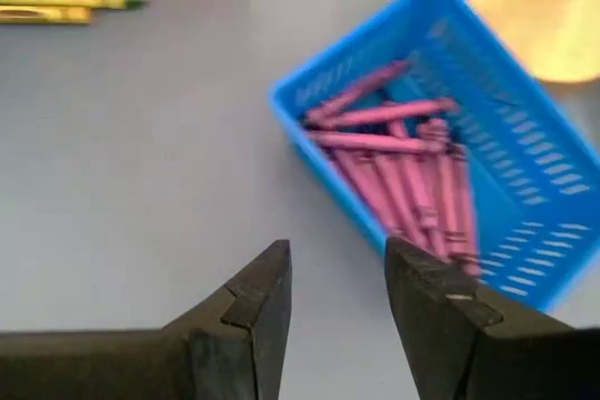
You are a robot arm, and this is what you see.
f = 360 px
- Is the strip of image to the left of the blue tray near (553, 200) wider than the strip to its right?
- Yes
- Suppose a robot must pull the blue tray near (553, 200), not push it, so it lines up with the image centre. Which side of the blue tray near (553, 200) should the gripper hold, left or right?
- Left
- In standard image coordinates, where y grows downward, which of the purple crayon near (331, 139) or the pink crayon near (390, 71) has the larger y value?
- The purple crayon
